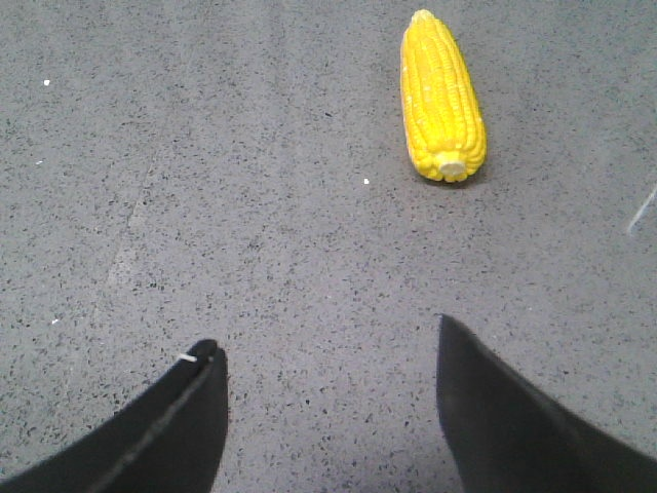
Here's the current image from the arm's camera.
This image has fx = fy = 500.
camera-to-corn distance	13.4 inches
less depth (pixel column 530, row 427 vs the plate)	Can't see any plate
